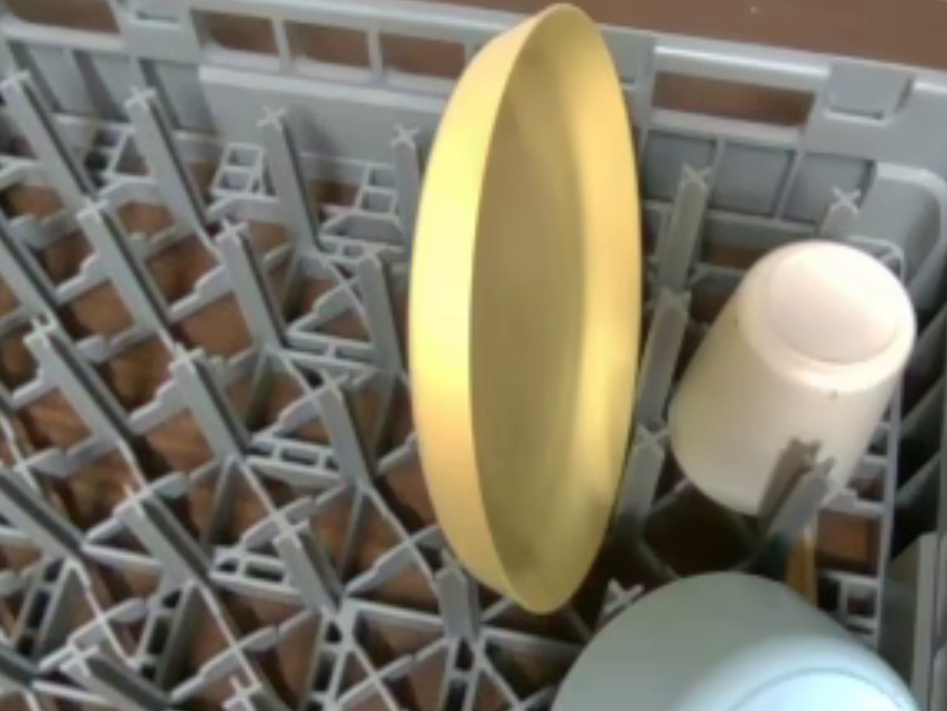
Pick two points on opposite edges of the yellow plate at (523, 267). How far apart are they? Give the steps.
Physical size ≈ 16.9 cm
Edge pixels: (525, 21), (525, 606)
Apparent size = 606 − 21 = 585 px
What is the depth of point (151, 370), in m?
0.465
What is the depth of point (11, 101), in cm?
46.7
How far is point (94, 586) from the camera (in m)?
0.425
